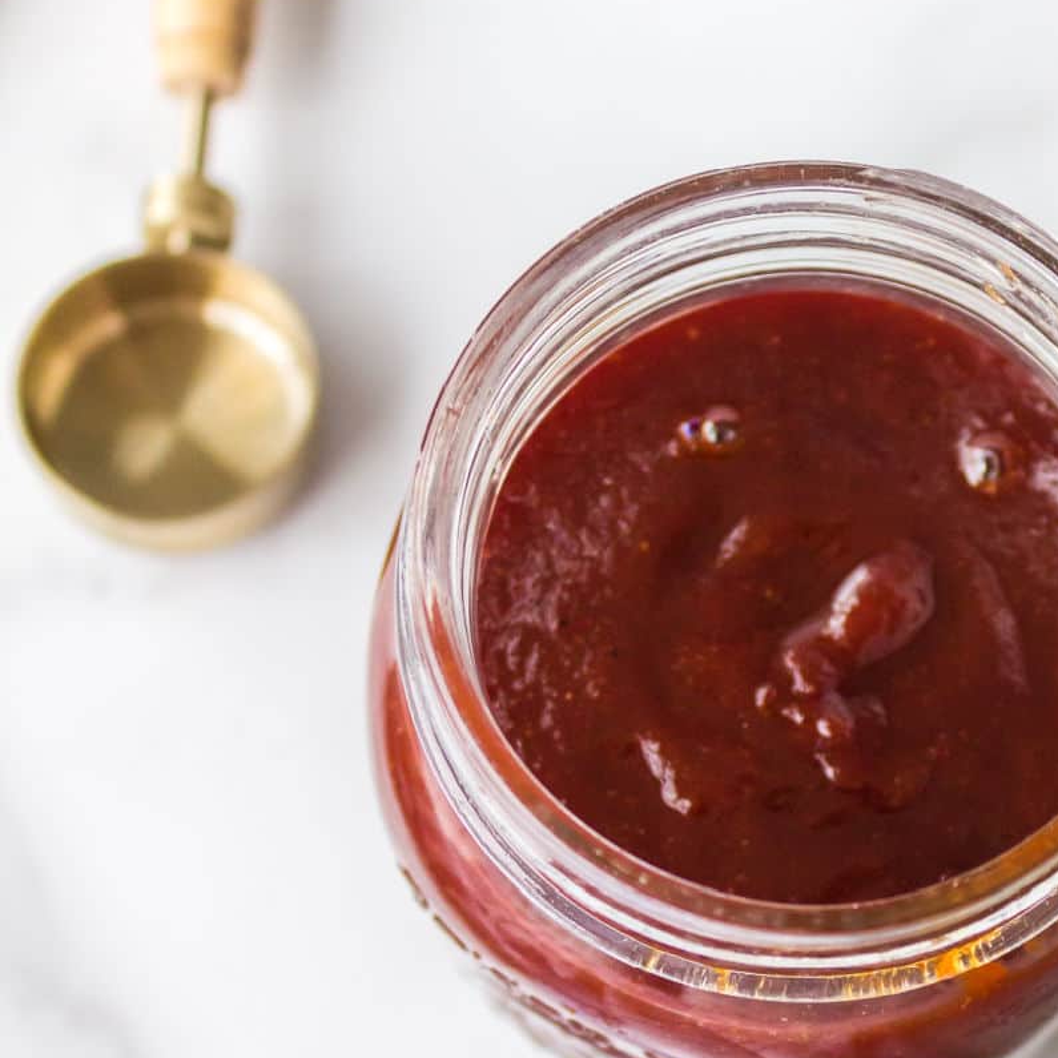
Prompt: Is the glass mason jar out past 20 cm from the camera?
1. No
2. Yes
Response: 2

Prompt: What's the depth of the wooden handle measuring spoon at pixel (180, 312) in this frame?
1. 45.1 cm
2. 77.1 cm
Response: 1

Prompt: Which object has the greater depth, the jar rim or pixel (387, 178)?
1. pixel (387, 178)
2. the jar rim
Response: 1

Prompt: Where along the depth axis is pixel (829, 357), counting from the camera?
1. 120.8 cm
2. 37.7 cm
3. 67.5 cm
Response: 2

